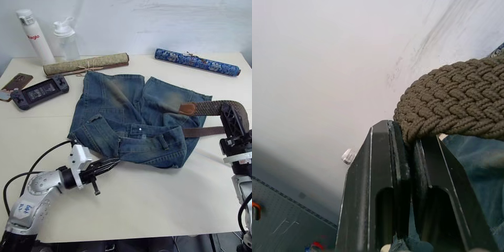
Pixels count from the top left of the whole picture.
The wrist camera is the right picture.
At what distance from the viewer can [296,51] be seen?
2.572ft

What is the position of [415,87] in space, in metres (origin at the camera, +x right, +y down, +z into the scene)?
(0.015, -0.015, 0.079)

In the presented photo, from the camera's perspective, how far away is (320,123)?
2.929 ft

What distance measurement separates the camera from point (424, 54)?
0.654m

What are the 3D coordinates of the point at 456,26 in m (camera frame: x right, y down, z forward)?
(0.233, -0.296, 0.582)

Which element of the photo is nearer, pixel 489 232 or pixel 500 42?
pixel 489 232

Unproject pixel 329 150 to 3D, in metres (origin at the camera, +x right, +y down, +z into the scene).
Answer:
(-0.226, 0.111, 0.953)

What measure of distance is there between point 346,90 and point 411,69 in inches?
10.44

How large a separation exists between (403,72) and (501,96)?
2.200 feet

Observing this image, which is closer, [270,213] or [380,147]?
[380,147]

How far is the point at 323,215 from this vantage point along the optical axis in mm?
1008

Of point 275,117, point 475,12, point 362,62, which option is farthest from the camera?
point 275,117

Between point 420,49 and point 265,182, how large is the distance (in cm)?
88.7

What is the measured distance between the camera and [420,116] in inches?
2.76

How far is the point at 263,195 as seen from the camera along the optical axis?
97.9 centimetres

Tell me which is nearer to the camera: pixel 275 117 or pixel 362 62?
pixel 362 62

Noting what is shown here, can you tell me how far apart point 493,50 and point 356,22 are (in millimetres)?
442

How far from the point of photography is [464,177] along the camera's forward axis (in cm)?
6.0

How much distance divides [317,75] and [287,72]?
130 millimetres

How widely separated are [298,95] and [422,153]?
2.879ft

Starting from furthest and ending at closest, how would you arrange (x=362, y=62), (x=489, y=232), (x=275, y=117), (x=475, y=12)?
(x=275, y=117)
(x=362, y=62)
(x=475, y=12)
(x=489, y=232)

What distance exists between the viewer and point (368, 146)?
0.068 metres

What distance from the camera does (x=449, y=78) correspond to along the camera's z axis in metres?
0.070
